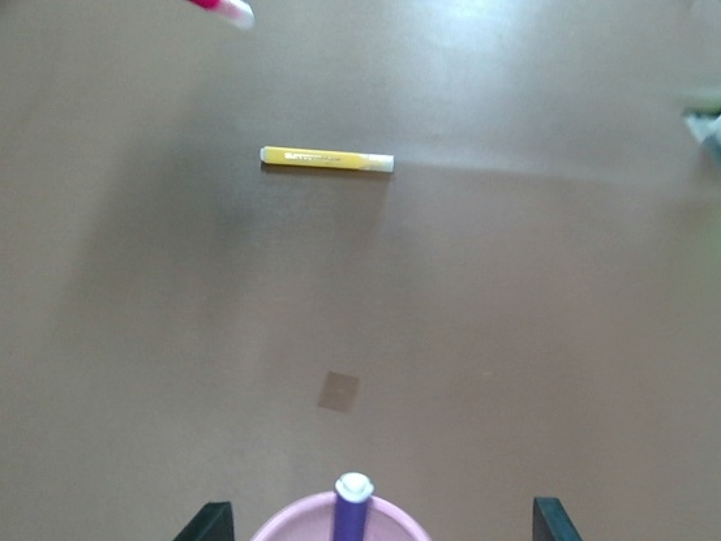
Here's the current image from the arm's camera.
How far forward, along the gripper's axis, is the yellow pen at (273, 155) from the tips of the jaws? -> 0.372 meters along the approach axis.
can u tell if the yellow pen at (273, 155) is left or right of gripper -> The yellow pen at (273, 155)? left.
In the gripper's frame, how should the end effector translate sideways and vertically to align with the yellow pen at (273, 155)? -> Move the gripper 0.139 meters left and 0.198 meters up.
